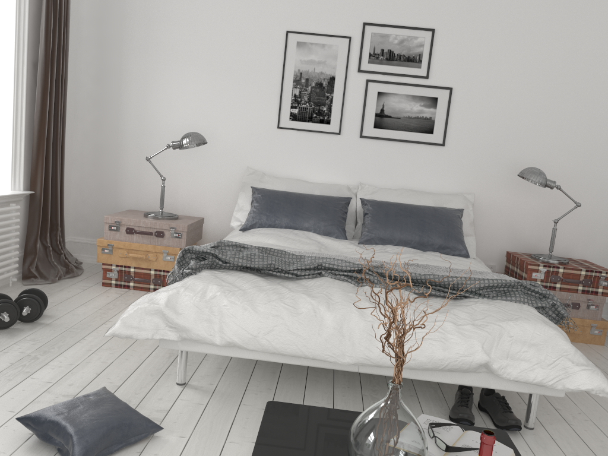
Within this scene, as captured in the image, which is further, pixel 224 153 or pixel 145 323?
pixel 224 153

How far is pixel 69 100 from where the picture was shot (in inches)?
178

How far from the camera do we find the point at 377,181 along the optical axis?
454 centimetres

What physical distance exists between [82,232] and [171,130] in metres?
1.24

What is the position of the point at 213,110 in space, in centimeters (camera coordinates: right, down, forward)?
(-78, -101, 455)

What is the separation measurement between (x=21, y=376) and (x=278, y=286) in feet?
4.18

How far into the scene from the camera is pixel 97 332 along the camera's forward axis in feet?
10.2

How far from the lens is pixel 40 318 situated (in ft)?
10.7

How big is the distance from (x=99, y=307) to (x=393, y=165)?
2.59 meters

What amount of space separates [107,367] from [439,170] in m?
3.07

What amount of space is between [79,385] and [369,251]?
6.75 ft

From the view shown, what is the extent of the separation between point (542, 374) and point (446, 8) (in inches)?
127

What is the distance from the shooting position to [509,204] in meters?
4.50

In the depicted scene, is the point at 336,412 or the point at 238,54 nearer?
the point at 336,412

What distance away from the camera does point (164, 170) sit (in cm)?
464

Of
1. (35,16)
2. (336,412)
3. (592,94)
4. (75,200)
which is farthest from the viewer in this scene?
(75,200)

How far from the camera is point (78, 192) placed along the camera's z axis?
4717 mm

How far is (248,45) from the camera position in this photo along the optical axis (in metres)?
4.46

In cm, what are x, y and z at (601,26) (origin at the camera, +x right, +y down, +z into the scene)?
(242, -164, 427)

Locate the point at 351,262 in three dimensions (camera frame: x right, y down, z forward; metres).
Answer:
(0.26, 0.19, 2.85)

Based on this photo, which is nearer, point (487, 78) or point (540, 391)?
point (540, 391)

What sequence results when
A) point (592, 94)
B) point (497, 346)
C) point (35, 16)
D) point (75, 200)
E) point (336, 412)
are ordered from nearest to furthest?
point (336, 412), point (497, 346), point (35, 16), point (592, 94), point (75, 200)

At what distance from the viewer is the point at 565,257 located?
4531 millimetres
